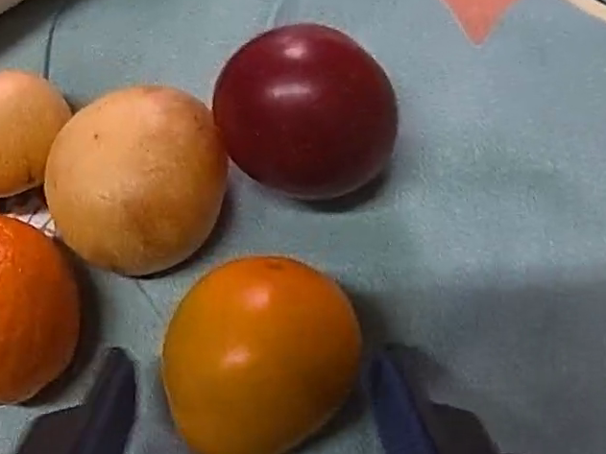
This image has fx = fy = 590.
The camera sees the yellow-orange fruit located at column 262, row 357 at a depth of 10.1 cm.
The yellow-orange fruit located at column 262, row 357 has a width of 4.0 cm.
